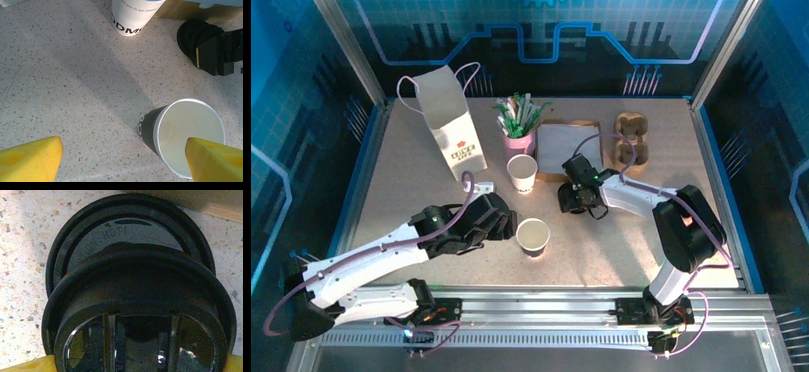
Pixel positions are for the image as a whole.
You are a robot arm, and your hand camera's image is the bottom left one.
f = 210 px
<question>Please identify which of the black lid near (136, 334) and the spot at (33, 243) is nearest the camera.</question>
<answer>The black lid near (136, 334)</answer>
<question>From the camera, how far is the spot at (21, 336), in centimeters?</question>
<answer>12.2 centimeters</answer>
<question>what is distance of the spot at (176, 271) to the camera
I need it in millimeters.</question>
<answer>79 millimeters</answer>
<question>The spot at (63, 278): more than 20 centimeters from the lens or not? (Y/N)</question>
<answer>N</answer>
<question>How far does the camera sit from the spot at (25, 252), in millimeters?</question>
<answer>120 millimeters</answer>
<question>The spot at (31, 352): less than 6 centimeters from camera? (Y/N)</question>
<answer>N</answer>
